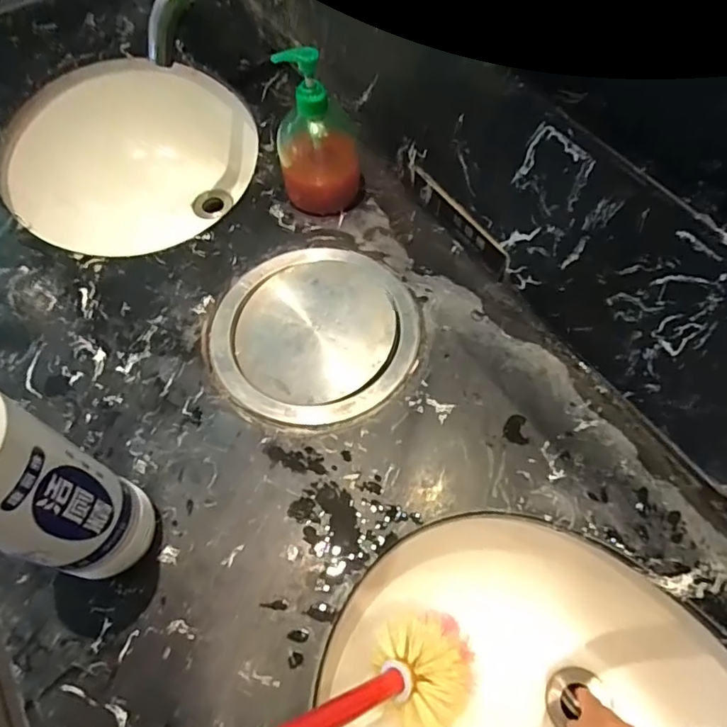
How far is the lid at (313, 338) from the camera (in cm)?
54.2
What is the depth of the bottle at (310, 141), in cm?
57.1
